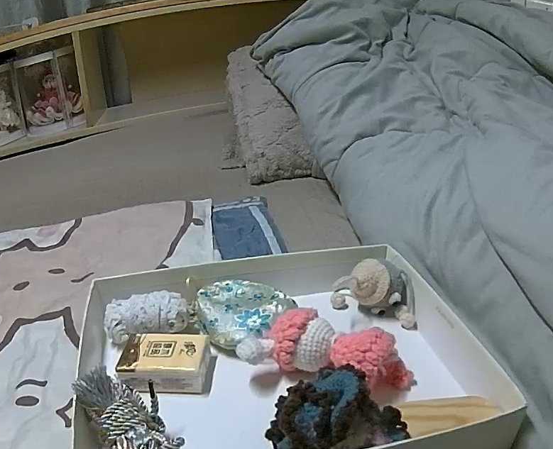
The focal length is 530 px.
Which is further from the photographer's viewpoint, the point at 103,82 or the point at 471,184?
the point at 103,82

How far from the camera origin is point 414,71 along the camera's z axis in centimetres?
82.8

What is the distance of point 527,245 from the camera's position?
40.3 centimetres

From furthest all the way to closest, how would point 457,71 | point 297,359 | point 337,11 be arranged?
1. point 337,11
2. point 457,71
3. point 297,359

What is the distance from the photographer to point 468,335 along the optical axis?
41.1 cm

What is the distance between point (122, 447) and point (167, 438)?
0.03m

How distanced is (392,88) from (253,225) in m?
0.31

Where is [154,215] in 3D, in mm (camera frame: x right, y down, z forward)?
(-173, -16, 741)

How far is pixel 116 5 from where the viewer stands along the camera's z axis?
1285 mm

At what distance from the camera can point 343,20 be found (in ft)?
2.94

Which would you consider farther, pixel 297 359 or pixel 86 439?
pixel 297 359

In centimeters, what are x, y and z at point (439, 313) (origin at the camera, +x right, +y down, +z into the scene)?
(14.8, 7.8, 46.0)

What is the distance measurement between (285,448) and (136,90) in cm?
134.4

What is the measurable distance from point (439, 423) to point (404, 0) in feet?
3.01

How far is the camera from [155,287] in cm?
51.7

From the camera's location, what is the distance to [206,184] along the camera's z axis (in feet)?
3.07

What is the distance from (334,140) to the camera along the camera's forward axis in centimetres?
76.9

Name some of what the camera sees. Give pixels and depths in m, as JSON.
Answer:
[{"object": "shallow white box", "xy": [480, 442], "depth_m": 0.327}, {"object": "floral pouch", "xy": [243, 311], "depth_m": 0.473}, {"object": "silver tassel", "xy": [129, 424], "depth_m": 0.338}, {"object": "pink crochet toy", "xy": [331, 346], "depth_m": 0.414}, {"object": "white crochet roll", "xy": [143, 312], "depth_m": 0.465}, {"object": "gold box", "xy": [165, 362], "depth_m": 0.414}]
